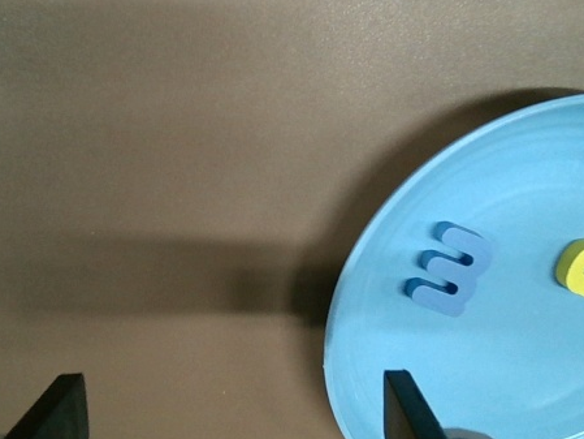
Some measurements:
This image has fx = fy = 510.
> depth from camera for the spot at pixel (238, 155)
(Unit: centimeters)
19.5cm.
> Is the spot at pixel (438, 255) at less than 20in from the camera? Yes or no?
yes
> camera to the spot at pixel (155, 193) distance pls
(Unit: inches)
7.8in.
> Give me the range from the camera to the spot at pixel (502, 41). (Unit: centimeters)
The camera is 19.0cm from the spot at pixel (502, 41).
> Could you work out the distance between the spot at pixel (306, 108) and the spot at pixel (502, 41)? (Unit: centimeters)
It's about 7.9cm.
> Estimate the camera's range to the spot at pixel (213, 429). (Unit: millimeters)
237mm, roughly.
